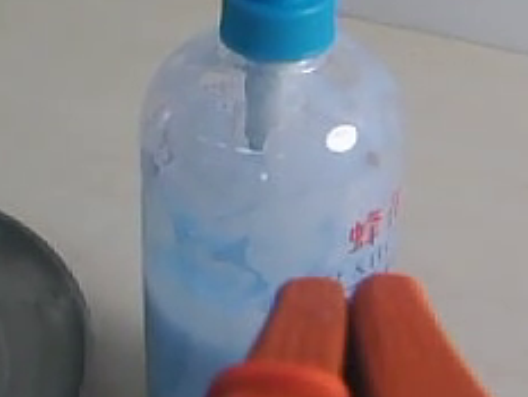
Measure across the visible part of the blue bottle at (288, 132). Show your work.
Actual size ~ 8.2 cm
Opposite edges: (141, 132), (399, 132)
Apparent size = 399 - 141 = 258 px
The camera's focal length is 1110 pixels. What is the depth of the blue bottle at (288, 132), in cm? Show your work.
Depth = focal length * actual size / apparent size = 1110 * 8.2 / 258 = 35.3 cm
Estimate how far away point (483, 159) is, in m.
0.625
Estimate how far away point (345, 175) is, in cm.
34.0
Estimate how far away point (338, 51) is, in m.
0.350
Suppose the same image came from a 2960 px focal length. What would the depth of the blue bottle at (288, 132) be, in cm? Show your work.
Depth = focal length * actual size / apparent size = 2960 * 8.2 / 258 = 94.1 cm
